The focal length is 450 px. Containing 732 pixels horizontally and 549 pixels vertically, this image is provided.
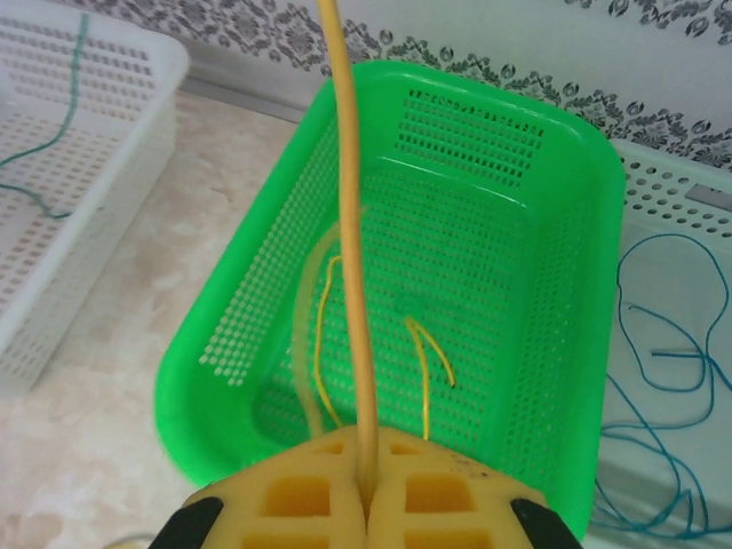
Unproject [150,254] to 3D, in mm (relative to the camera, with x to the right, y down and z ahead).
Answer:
(-198, -23, 410)

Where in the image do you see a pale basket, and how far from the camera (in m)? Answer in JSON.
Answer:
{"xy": [686, 195], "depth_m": 0.417}

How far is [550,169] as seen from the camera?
0.416 meters

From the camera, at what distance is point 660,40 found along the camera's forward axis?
352 mm

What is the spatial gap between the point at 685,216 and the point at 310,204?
364 mm

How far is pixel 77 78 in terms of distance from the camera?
433 millimetres

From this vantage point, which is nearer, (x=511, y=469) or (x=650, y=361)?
(x=511, y=469)

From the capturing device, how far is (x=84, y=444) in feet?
1.099

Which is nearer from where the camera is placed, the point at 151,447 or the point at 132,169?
the point at 151,447

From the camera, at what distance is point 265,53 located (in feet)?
1.580

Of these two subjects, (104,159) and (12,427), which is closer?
(12,427)

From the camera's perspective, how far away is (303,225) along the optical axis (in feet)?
1.249

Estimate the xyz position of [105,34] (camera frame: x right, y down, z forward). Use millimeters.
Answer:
(-229, -215, 392)

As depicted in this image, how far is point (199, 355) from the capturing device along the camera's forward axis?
28.3 centimetres

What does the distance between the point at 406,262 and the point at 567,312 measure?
0.148 m

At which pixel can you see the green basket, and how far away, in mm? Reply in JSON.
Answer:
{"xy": [538, 172], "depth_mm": 427}

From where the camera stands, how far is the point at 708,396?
1.264ft

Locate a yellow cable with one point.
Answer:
(349, 229)

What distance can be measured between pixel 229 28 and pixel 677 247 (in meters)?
0.515

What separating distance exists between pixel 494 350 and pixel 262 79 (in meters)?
0.389
